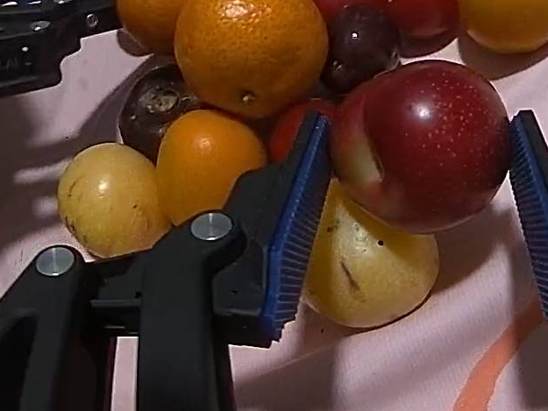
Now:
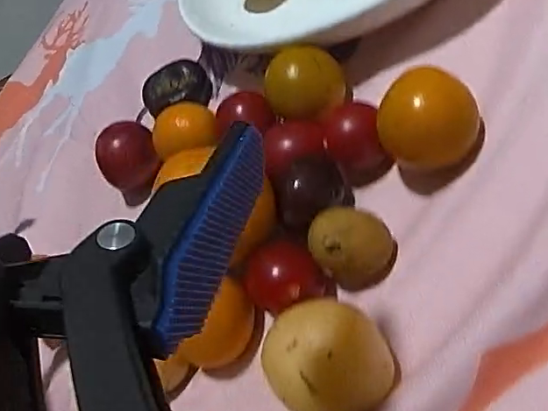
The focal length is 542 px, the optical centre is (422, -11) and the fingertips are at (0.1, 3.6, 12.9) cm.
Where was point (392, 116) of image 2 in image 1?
out of view
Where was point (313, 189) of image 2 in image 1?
[372, 45]
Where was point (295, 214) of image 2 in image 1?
[347, 68]
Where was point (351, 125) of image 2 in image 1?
out of view
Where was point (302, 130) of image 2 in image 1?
out of view
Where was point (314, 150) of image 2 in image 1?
[373, 2]
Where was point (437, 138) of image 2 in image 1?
[527, 18]
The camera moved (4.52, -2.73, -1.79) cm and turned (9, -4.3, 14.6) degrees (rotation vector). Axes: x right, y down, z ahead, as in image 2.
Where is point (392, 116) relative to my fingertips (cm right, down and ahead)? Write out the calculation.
Match in image 1: out of view, so can't triangulate
Depth by eye ≈ 18.8 cm
Right of the camera = (x - centre x) · depth / focal length = (392 - 422) · 18.8 / 542 = -1.0 cm
Down from the camera = (y - centre y) · depth / focal length = (116 - (-11)) · 18.8 / 542 = 4.4 cm
Offset = (right, down, depth) - fingertips = (-1.0, 4.4, 18.8) - (0.1, 3.6, 12.9) = (-1.1, 0.8, 5.9) cm
Is that point where the fingertips would close? no
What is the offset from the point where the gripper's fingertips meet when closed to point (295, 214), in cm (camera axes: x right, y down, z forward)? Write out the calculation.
Match in image 1: (347, 68)
Lens distortion: too large to triangulate
Depth by eye ≈ 18.0 cm
Right of the camera ≈ -4.6 cm
Down from the camera ≈ 8.2 cm
Offset = (right, down, depth) - fingertips = (-4.6, 8.2, 18.0) - (0.1, 3.6, 12.9) = (-4.7, 4.6, 5.1) cm
Is that point where the fingertips would close? no
